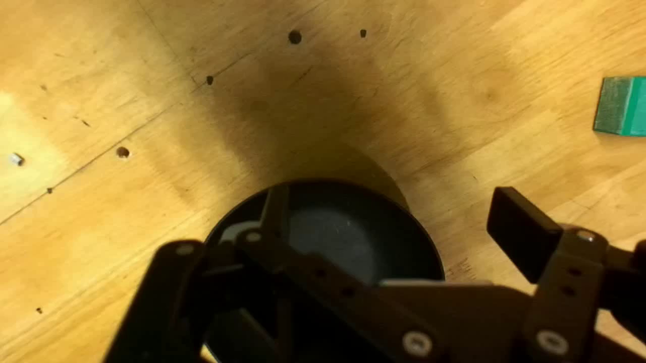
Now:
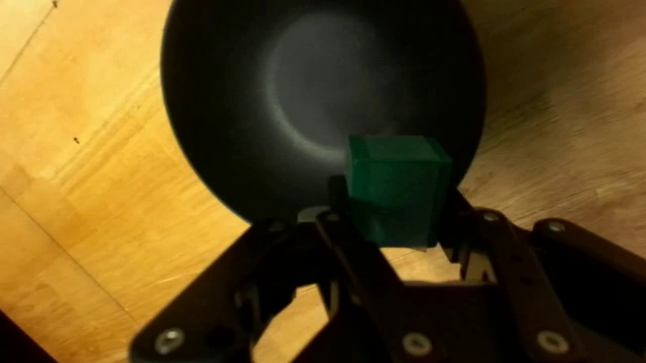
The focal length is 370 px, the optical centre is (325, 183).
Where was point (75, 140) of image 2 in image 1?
[38, 310]
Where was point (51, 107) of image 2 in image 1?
[16, 279]
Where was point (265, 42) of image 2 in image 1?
hidden
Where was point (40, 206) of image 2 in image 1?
out of view
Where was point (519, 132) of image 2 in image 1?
hidden
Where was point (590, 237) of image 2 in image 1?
on the gripper
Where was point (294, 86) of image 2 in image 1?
hidden
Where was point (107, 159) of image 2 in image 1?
[74, 327]
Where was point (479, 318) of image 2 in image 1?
on the gripper
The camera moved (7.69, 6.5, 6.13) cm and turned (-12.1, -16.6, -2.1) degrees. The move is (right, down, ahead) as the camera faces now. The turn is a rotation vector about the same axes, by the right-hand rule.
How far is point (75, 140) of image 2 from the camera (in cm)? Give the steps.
Match in image 1: (38, 310)
Lens distortion: small
With the camera's turn undone = (38, 310) rotated by (12.1, 16.6, 2.1) degrees = (187, 208)
Parallax in x = 187 - 75 = 112 px
Pixels from centre = 187 - 325 = -138 px
Depth = (focal length · move right - pixels from centre · move ahead) / parallax = (370 · 7.69 - (-138) · 6.13) / 112 = (2845.3 - (-845.94)) / 112 = 3691.24 / 112 = 33.0 cm
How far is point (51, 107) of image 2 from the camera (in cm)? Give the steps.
Match in image 1: (16, 279)
Lens distortion: small
With the camera's turn undone = (16, 279) rotated by (12.1, 16.6, 2.1) degrees = (170, 182)
Parallax in x = 170 - 51 = 119 px
Pixels from centre = 170 - 325 = -155 px
Depth = (focal length · move right - pixels from centre · move ahead) / parallax = (370 · 7.69 - (-155) · 6.13) / 119 = (2845.3 - (-950.15)) / 119 = 3795.45 / 119 = 31.9 cm
